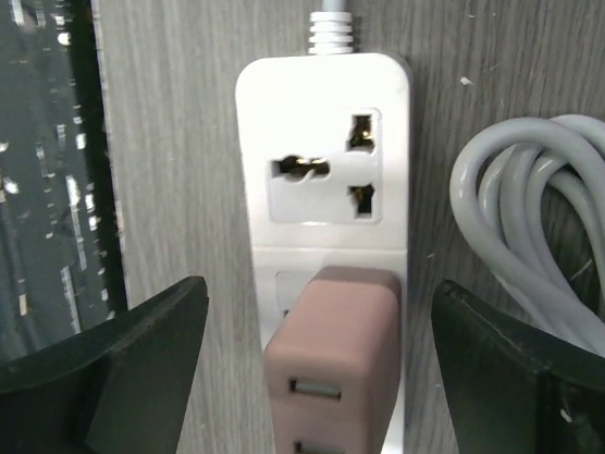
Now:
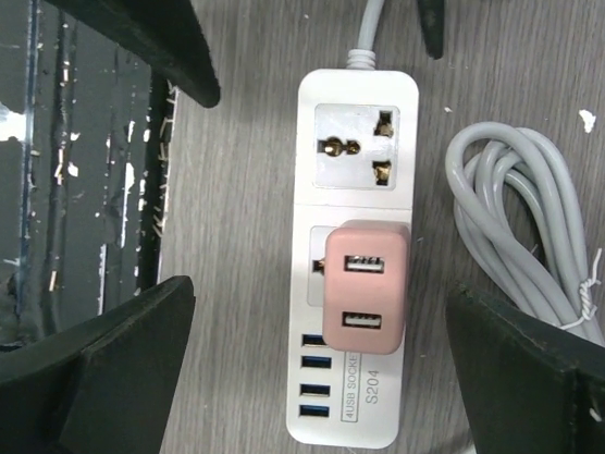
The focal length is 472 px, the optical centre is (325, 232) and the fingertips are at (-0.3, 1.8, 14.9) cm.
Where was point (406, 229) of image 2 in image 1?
[395, 276]
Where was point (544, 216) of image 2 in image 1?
[601, 236]
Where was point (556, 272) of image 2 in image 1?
out of view
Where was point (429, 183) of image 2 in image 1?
[440, 184]
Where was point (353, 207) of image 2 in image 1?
[325, 248]
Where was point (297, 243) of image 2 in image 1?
[261, 291]
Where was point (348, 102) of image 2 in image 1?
[309, 106]
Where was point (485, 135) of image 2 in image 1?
[512, 140]
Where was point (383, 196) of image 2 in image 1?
[365, 232]
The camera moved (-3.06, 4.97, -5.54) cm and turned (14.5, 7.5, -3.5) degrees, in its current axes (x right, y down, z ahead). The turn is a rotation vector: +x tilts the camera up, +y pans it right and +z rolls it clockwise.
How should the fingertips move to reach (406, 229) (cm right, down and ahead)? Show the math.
Same point in image 1: (395, 276)
Lens distortion: small
Without the rotation = (395, 276) rotated by (-14.5, -7.5, 3.5) degrees = (328, 404)
Shift in y = 404 − 229 = 175 px
Pixels from centre = 404 − 232 = 172 px
Depth = (focal length × move down − pixels from centre × move ahead) ÷ shift = (472 × 4.97 − 172 × (-5.54)) ÷ 175 = (2345.84 − (-952.88)) ÷ 175 = 3298.72 ÷ 175 = 18.8 cm
Right of the camera = (x − centre x) × depth ÷ focal length = (406 − 325) × 18.8 ÷ 472 = 3.2 cm
Down from the camera = (y − centre y) × depth ÷ focal length = (229 − 232) × 18.8 ÷ 472 = -0.1 cm
From the fingertips = (right, down, depth) − fingertips = (3.2, -0.1, 18.8) − (-0.3, 1.8, 14.9) = (3.5, -1.9, 3.9) cm
Between the fingers? no
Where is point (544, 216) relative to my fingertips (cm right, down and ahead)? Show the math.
Same point in image 1: (601, 236)
Lens distortion: small
Without the rotation = (601, 236) rotated by (-14.5, -7.5, 3.5) degrees = (528, 369)
Shift in y = 369 − 216 = 153 px
Pixels from centre = 369 − 232 = 137 px
Depth = (focal length × move down − pixels from centre × move ahead) ÷ shift = (472 × 4.97 − 137 × (-5.54)) ÷ 153 = (2345.84 − (-758.98)) ÷ 153 = 3104.82 ÷ 153 = 20.3 cm
Right of the camera = (x − centre x) × depth ÷ focal length = (544 − 325) × 20.3 ÷ 472 = 9.4 cm
Down from the camera = (y − centre y) × depth ÷ focal length = (216 − 232) × 20.3 ÷ 472 = -0.7 cm
From the fingertips = (right, down, depth) − fingertips = (9.4, -0.7, 20.3) − (-0.3, 1.8, 14.9) = (9.7, -2.5, 5.4) cm
Between the fingers? no
